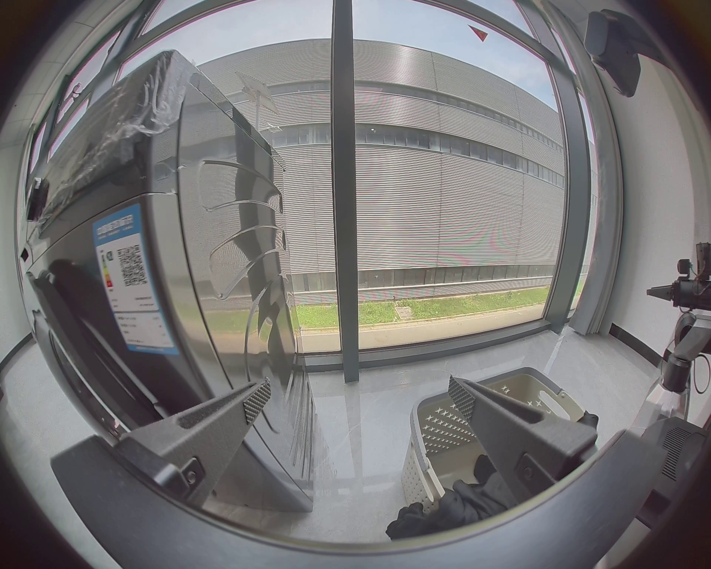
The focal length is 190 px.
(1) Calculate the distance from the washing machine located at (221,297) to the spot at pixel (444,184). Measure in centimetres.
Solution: That's roughly 86.0 centimetres.
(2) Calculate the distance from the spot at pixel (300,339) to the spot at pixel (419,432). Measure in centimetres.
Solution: That's roughly 38.9 centimetres.
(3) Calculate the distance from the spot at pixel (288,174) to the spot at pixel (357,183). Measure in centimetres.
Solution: That's roughly 26.1 centimetres.
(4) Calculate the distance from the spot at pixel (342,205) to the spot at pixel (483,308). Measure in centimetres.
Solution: That's roughly 93.7 centimetres.
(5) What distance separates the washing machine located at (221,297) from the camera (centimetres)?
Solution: 16.1 centimetres or so.
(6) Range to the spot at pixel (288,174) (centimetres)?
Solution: About 62.5 centimetres from the camera.
